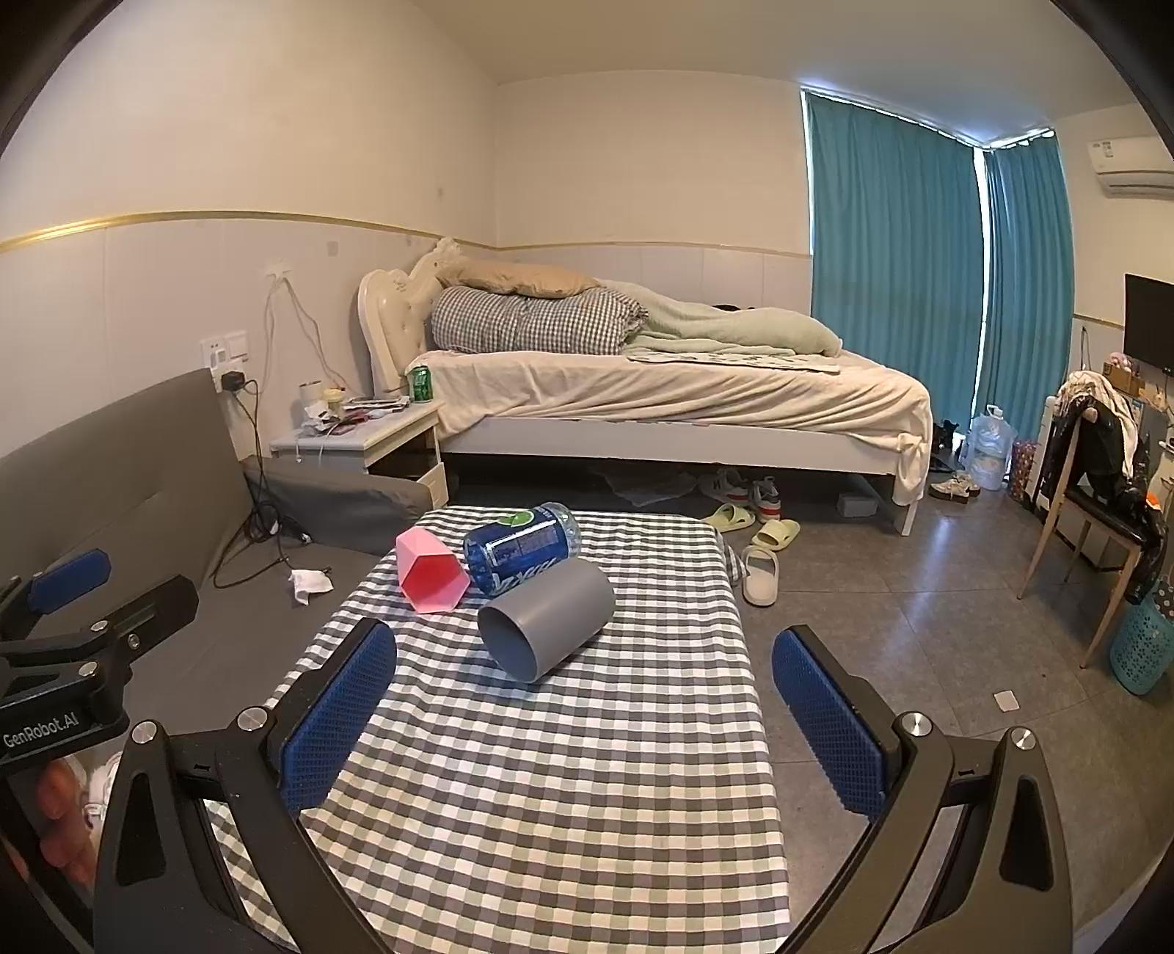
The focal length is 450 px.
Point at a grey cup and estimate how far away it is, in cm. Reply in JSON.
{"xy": [540, 621], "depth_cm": 32.5}
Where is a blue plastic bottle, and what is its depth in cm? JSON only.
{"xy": [519, 544], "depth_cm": 44.2}
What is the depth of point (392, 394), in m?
1.590
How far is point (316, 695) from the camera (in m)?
0.071
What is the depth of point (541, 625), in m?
0.323
